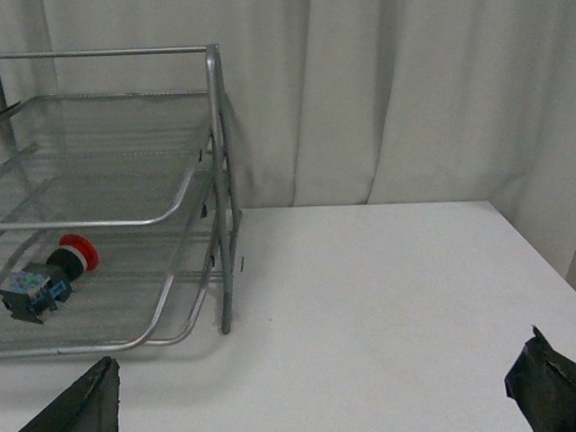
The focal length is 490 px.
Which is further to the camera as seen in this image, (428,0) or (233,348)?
(428,0)

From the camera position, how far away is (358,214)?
75.0 centimetres

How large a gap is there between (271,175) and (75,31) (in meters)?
0.32

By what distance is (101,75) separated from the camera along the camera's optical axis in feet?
2.12

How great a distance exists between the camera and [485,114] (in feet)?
2.27

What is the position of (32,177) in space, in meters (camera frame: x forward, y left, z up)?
(0.659, 0.356, 0.054)

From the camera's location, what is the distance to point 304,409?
0.41 meters

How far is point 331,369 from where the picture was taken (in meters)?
0.46

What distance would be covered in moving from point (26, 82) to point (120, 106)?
125mm

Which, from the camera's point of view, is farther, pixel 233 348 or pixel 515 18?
pixel 515 18

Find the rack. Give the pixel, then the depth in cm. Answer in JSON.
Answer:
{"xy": [217, 133], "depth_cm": 46.9}

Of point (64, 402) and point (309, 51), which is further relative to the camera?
point (309, 51)

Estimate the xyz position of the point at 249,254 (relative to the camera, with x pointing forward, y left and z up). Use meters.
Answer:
(0.645, 0.052, -0.052)

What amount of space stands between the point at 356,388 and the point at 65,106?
0.53m

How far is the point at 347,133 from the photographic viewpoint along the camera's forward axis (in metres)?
0.70

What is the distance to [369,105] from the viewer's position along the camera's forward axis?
0.69m

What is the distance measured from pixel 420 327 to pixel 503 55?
37.8 cm

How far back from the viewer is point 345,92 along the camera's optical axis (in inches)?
26.50

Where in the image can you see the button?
(45, 280)
